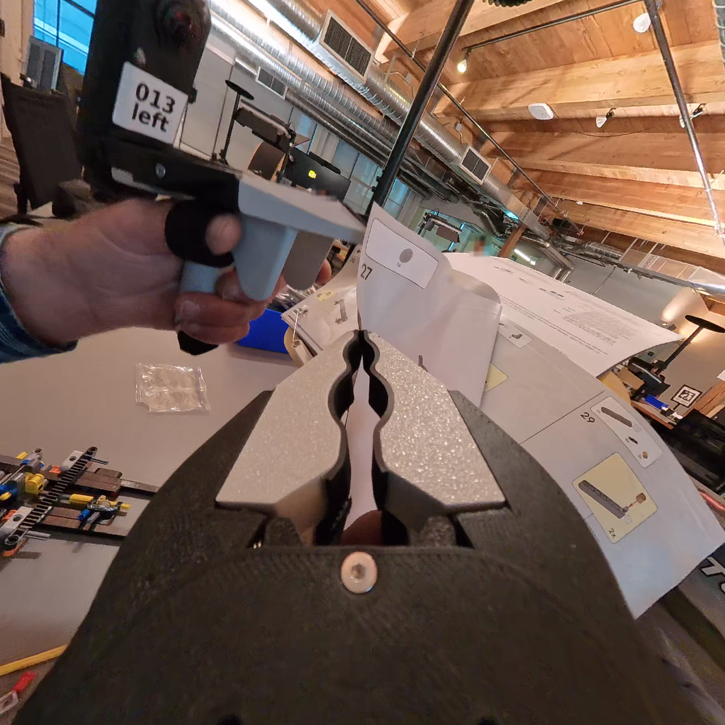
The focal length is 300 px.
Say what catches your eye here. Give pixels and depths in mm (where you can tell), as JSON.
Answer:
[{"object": "clear plastic bag", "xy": [170, 386]}, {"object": "blue bin", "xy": [263, 333], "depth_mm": 649}, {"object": "yellow strip", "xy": [27, 663], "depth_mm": 197}, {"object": "grey table", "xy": [98, 423], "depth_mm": 360}, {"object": "partly built lego model", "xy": [59, 498], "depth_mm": 277}]

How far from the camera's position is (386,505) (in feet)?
0.254

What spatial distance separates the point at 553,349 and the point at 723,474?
11.793 feet

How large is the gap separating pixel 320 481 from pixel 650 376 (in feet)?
15.078

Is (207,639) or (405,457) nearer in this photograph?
(207,639)

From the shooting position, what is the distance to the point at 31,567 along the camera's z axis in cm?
23.7

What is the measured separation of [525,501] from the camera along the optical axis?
6.4 cm

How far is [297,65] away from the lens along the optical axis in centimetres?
498.7

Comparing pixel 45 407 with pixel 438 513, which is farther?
pixel 45 407

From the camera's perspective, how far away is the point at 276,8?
11.142ft

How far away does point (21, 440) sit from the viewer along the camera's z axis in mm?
309

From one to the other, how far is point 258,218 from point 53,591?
31.8 centimetres

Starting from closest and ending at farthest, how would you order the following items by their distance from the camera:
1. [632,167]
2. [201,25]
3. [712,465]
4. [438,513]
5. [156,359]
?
[438,513], [201,25], [156,359], [712,465], [632,167]

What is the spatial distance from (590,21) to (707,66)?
1.052 meters

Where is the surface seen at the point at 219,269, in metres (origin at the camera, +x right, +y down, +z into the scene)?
(-0.088, -0.058, 0.187)

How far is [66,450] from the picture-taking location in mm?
321

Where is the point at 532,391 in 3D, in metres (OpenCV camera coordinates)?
(0.149, 0.026, 0.266)

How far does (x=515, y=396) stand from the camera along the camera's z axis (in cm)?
26.7
